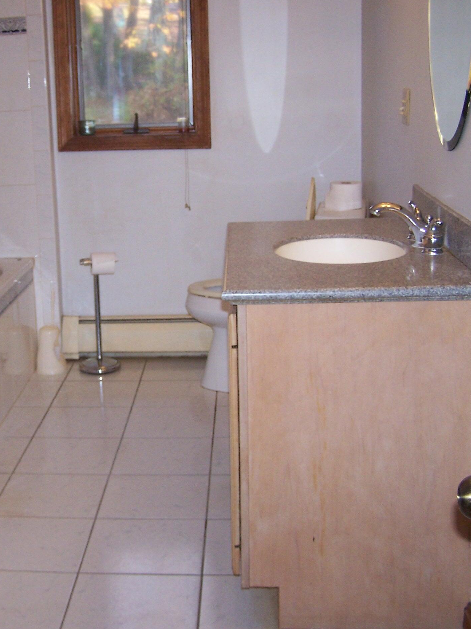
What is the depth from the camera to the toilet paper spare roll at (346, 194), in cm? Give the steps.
Edge pixels: (325, 197), (362, 197)
Actual size across the view ≈ 14.3 cm
Size in pixels = 362 - 325 = 37 px
Focal length ≈ 950 px
Depth = focal length · actual size / size in pixels = 950 · 14.3 / 37 = 367.2 cm
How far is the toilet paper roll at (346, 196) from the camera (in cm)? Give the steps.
Edge pixels: (325, 197), (362, 197)
Actual size across the view ≈ 14.3 cm
Size in pixels = 362 - 325 = 37 px
Depth = focal length · actual size / size in pixels = 950 · 14.3 / 37 = 367.2 cm
